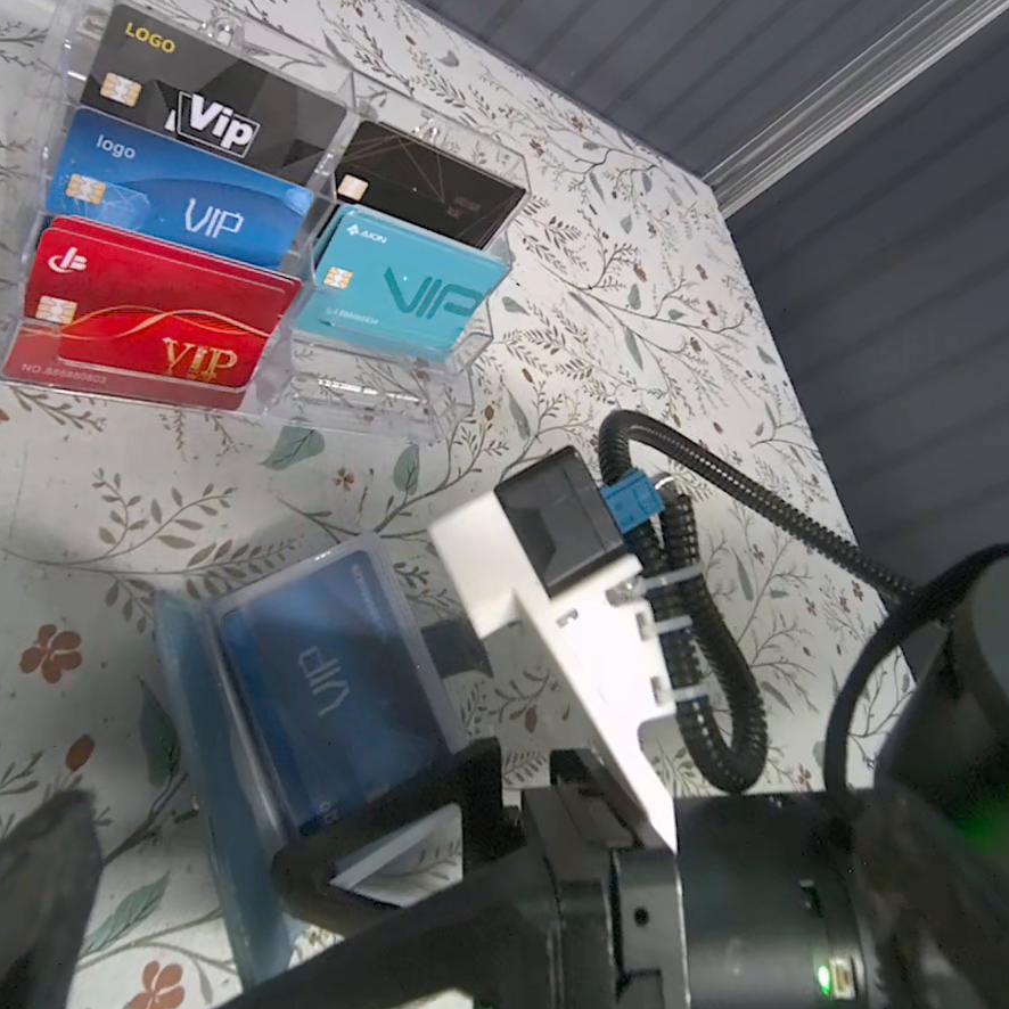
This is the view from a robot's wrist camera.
If the camera were level and pointing due south, would the red credit card at (149, 308) be toward the east or west?
east
Suppose you trimmed away the left half of the picture. Would most of the blue credit card at (142, 183) remain?
no
